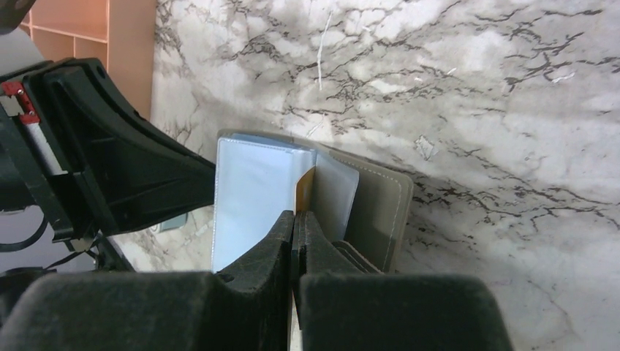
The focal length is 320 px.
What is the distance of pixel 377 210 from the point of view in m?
0.163

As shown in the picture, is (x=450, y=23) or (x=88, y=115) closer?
(x=450, y=23)

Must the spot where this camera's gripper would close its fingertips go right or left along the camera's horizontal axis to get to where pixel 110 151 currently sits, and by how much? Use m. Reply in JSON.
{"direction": "left", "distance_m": 0.110}

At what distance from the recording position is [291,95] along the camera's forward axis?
0.203 m

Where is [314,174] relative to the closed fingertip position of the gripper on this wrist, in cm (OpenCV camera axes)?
(0.8, -2.0, 3.5)

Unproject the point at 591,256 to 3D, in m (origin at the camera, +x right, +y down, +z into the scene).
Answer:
(0.100, 0.028, 0.112)

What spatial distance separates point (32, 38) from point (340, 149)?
328mm

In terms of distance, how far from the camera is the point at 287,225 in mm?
119

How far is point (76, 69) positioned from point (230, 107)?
0.331ft

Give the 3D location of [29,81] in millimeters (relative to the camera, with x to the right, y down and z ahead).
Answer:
(-133, -45, 147)

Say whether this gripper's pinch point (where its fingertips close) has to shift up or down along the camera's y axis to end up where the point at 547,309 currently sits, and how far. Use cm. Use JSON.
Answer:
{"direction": "down", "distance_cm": 3.3}

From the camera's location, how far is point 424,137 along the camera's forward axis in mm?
148

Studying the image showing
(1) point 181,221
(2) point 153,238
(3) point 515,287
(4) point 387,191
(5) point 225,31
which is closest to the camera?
(3) point 515,287

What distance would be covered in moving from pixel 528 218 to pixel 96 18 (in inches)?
16.27

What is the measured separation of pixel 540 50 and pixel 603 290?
0.292 feet

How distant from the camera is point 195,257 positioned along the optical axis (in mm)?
307

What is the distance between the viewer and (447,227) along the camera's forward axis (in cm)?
14.5

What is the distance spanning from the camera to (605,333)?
0.365 ft

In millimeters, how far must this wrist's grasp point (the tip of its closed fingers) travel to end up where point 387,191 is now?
46

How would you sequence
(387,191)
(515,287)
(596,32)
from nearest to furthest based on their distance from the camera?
(596,32)
(515,287)
(387,191)

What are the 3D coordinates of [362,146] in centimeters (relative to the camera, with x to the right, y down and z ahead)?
(2.7, -1.7, 17.1)

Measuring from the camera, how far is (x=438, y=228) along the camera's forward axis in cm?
14.7

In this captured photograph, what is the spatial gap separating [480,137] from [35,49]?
24.6 cm

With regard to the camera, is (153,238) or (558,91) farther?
(153,238)

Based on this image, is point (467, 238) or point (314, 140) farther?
point (314, 140)

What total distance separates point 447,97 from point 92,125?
183mm

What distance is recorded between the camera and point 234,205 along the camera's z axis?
20.6 cm
